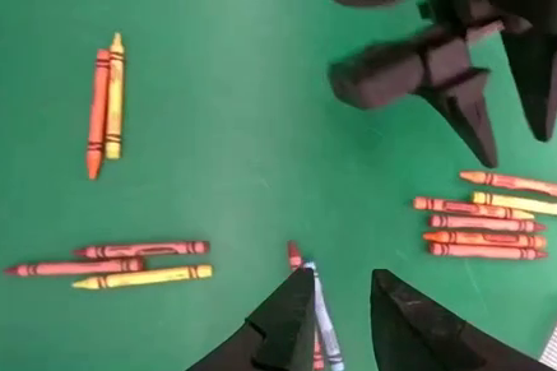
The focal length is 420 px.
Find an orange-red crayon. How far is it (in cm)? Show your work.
Position in the image: (102, 59)
Opposite edges: (92, 179), (103, 50)
Size in pixels = sqrt((103 - 92)**2 + (179 - 50)**2) = 129 px
True size ~ 9.3 cm
Distance from the camera = focal length * true size / size in pixels = 420 * 9.3 / 129 = 30.3 cm
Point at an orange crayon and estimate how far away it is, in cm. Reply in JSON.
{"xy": [422, 203], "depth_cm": 30.1}
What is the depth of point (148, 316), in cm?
28.3
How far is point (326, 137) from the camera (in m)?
0.31
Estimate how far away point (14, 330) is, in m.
0.27
